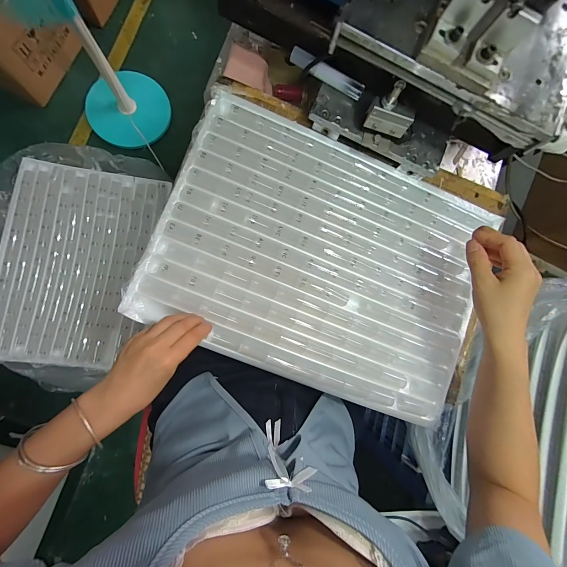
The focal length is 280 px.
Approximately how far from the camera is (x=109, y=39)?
41.94 inches

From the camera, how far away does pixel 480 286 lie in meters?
0.307

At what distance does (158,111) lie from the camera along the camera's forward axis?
101.1 cm

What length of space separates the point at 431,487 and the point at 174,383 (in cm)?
53.3

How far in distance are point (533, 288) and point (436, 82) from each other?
237 mm

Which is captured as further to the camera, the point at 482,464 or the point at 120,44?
the point at 120,44

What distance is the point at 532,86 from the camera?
0.302 meters

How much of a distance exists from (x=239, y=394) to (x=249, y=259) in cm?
18.7

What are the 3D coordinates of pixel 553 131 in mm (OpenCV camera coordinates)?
(288, -162, 298)

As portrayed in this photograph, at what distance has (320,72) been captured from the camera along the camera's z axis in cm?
37.3

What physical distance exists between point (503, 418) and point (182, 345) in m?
0.359

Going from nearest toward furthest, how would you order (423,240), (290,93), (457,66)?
(457,66)
(423,240)
(290,93)

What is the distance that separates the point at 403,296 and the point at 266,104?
1.143ft

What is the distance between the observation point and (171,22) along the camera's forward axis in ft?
3.455

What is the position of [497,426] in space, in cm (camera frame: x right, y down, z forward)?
(23.6, 15.7, 30.8)

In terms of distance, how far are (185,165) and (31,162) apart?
538 mm

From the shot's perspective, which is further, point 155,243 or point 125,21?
point 125,21

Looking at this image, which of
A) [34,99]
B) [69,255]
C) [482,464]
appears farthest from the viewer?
[34,99]

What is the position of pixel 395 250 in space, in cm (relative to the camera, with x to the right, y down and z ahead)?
(16.3, -4.8, 40.7)

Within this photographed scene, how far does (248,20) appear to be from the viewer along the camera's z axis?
36.7 cm

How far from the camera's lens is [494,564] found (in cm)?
22.3

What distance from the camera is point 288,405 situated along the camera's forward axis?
15.01 inches

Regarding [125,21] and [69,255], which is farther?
[125,21]
